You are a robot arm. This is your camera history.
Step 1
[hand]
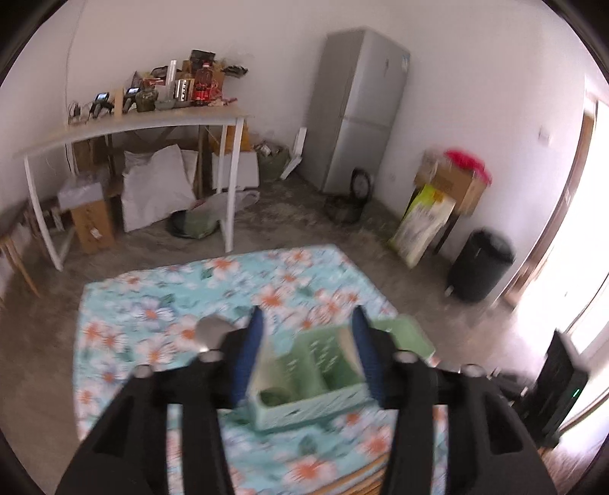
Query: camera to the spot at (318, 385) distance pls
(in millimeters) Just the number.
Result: 182
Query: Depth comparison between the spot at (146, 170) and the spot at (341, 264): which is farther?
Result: spot at (146, 170)
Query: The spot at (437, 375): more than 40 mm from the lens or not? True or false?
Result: true
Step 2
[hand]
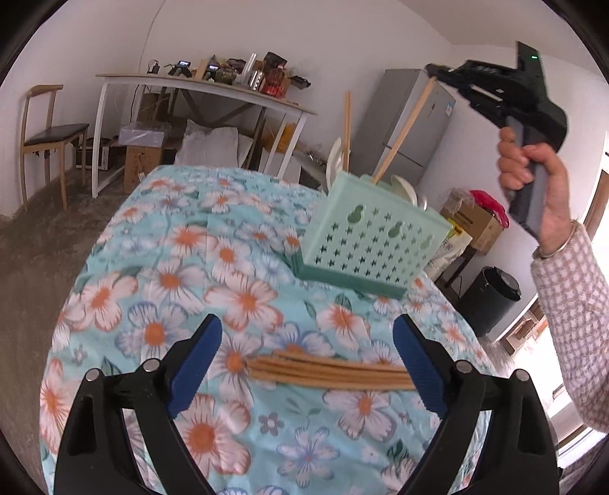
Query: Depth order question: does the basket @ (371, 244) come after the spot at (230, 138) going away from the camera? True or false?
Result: false
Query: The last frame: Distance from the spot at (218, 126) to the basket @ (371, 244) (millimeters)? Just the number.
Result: 1882
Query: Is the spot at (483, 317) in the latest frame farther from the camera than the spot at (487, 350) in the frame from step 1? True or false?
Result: true
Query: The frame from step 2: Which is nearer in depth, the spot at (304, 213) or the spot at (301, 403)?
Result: spot at (301, 403)
